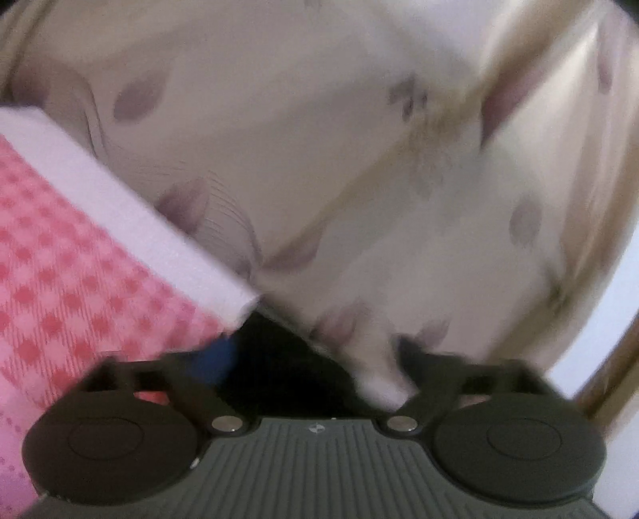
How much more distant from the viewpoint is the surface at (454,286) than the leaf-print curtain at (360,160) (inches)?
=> 3.3
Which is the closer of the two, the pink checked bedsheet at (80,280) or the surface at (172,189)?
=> pink checked bedsheet at (80,280)
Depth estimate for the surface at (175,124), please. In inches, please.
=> 9.8
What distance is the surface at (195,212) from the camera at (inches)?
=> 11.4
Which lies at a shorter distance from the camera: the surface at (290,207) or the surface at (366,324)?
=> surface at (290,207)
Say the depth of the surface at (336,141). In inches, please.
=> 10.7
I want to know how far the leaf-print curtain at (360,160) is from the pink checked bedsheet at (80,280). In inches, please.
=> 10.8
